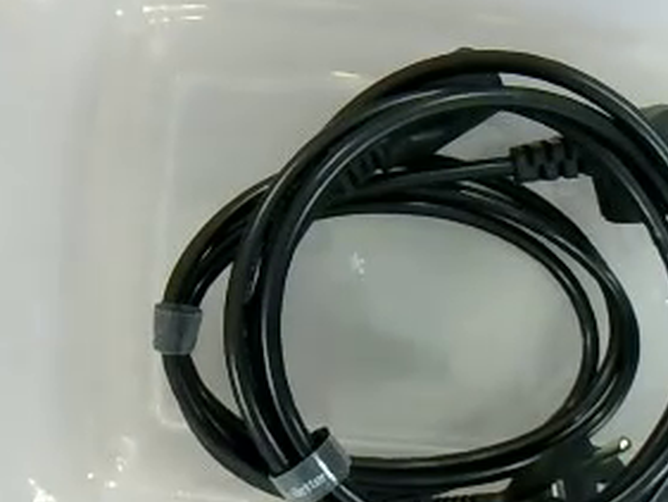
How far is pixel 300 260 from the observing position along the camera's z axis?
0.279 metres

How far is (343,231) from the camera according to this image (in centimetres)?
27.9

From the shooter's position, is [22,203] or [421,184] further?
[421,184]

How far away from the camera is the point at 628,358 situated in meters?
0.264

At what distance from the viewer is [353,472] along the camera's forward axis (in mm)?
249

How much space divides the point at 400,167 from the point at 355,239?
1.22 inches

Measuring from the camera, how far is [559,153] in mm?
254

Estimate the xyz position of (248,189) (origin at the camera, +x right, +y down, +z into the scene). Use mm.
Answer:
(-27, -20, 275)

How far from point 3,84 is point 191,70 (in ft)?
0.260

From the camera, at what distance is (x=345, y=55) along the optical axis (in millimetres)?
273

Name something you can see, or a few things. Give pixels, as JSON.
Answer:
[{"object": "cable", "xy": [457, 355]}]

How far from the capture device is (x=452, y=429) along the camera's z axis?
0.284 metres

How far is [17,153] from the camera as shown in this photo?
0.720ft

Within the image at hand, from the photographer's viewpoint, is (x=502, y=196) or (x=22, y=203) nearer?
(x=22, y=203)

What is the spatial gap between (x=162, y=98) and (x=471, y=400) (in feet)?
0.467

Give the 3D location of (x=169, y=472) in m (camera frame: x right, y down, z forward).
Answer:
(-0.056, 0.072, 0.277)

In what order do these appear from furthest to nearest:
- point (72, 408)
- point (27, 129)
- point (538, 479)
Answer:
point (72, 408) > point (538, 479) > point (27, 129)

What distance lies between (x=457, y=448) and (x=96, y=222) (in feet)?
0.463
